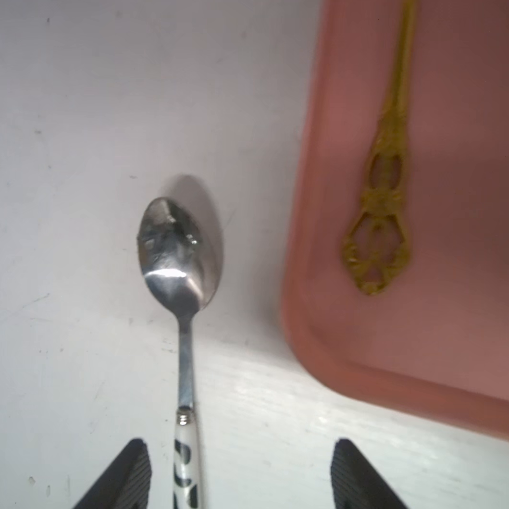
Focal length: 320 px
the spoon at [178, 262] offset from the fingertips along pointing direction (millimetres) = 64
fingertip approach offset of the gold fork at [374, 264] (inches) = 2.2
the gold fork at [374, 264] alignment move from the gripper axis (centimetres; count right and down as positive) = [+5.4, -3.2]
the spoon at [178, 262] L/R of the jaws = left
